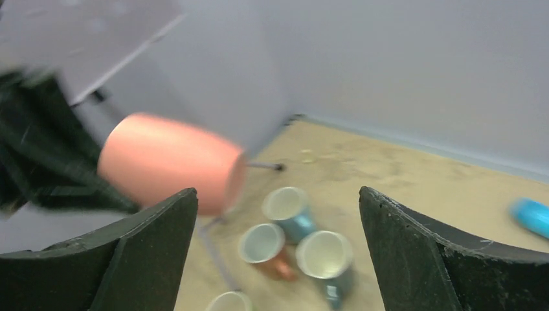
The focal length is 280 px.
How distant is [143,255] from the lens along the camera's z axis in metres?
0.090

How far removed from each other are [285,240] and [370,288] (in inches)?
7.43

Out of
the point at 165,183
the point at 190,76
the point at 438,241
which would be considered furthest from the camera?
the point at 190,76

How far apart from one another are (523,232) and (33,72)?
684 millimetres

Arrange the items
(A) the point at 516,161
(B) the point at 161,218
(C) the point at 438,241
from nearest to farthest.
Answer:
(C) the point at 438,241
(B) the point at 161,218
(A) the point at 516,161

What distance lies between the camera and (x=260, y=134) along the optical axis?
3.124 ft

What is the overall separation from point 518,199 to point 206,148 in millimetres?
591

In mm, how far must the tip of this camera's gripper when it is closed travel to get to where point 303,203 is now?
400

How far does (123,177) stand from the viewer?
212mm

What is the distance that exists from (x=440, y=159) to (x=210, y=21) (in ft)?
2.186

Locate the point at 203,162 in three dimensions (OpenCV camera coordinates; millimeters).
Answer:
(-57, 3, 210)

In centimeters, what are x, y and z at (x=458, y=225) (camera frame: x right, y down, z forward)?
(33.3, 12.4, 51.9)

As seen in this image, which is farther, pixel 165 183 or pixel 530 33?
pixel 530 33

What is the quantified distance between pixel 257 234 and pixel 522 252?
1.657 ft

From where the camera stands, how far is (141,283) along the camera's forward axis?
0.089 m

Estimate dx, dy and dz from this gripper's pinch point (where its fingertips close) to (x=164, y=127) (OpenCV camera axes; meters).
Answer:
(-0.090, -0.051, 0.074)

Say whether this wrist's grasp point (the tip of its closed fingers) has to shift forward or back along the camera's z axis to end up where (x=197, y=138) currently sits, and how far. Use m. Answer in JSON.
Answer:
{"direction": "forward", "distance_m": 0.072}

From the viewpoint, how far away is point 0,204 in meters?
0.209

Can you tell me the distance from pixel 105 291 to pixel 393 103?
2.358 ft

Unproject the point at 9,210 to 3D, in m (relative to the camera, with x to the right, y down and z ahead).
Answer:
(-0.207, 0.039, 0.213)

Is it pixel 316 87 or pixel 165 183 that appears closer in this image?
pixel 165 183

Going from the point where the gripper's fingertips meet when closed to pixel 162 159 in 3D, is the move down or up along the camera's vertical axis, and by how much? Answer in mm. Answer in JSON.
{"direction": "up", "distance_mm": 26}

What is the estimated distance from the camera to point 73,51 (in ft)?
1.482

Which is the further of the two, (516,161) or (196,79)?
(196,79)

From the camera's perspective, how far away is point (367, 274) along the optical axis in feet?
1.678

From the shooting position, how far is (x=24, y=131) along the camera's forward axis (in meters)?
0.189

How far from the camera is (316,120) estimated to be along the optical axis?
3.034 ft
